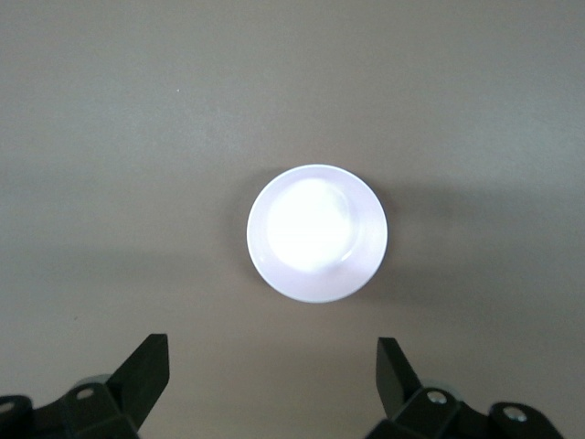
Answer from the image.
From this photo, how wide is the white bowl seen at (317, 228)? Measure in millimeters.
121 millimeters
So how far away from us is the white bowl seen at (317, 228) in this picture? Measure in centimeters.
34.4 centimeters
